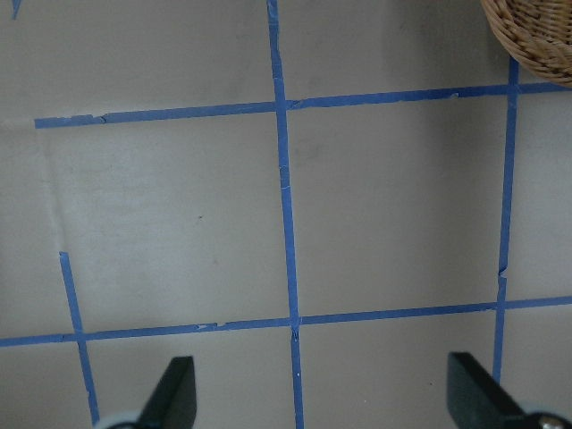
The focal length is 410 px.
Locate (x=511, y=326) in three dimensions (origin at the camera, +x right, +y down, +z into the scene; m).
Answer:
(0.256, 0.134, 0.480)

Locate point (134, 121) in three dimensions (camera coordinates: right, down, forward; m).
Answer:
(-0.158, -0.090, 0.417)

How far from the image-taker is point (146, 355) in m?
0.477

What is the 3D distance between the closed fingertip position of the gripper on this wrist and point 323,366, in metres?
0.349

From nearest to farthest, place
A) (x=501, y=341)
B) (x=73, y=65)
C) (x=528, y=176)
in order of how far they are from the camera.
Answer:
(x=73, y=65)
(x=528, y=176)
(x=501, y=341)

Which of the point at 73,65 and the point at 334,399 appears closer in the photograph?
the point at 73,65

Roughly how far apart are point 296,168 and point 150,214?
0.533 feet

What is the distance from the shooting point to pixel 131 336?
1.546 ft

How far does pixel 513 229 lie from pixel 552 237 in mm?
47

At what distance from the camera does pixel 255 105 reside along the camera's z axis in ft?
1.365

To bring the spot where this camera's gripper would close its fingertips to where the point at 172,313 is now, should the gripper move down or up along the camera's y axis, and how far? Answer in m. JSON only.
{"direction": "down", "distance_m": 0.055}

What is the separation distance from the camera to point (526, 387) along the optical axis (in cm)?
49.9

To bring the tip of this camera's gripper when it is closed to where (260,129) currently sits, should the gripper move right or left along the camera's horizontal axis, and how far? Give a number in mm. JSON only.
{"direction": "left", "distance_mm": 42}

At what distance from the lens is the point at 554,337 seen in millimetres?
484

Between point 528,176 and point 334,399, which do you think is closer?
point 528,176

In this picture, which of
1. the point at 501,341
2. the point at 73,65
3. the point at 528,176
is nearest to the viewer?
the point at 73,65

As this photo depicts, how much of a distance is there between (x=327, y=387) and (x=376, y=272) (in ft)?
0.507

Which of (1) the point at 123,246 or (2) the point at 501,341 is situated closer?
(1) the point at 123,246

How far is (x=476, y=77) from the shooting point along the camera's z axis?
41.5 centimetres

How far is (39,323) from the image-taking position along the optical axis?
46.5cm

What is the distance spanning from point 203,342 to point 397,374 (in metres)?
0.231

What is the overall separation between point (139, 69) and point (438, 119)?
303 mm

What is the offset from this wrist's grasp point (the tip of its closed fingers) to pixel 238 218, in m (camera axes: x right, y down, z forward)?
(-0.068, -0.053, 0.283)

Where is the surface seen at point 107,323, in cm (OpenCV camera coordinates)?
(-20.8, 12.6, 46.6)

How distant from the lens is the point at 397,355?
0.484 m

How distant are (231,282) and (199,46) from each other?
9.78 inches

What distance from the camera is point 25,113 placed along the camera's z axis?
0.412 metres
